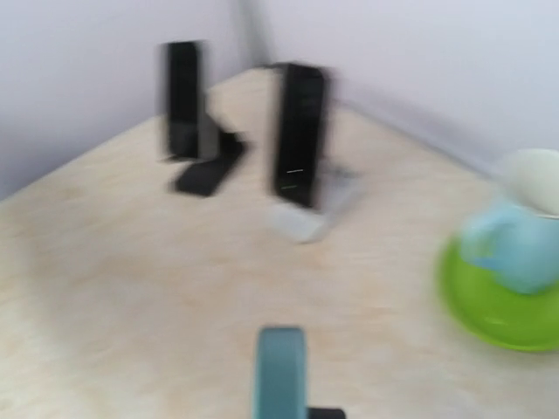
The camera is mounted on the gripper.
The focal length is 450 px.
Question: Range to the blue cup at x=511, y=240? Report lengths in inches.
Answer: 12.8 in

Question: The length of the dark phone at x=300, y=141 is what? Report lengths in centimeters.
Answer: 14.0 cm

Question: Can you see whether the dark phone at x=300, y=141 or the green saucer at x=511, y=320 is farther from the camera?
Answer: the dark phone

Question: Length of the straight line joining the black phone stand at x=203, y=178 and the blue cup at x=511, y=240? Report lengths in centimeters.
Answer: 38.3 cm

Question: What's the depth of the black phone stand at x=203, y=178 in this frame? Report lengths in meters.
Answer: 0.578 m

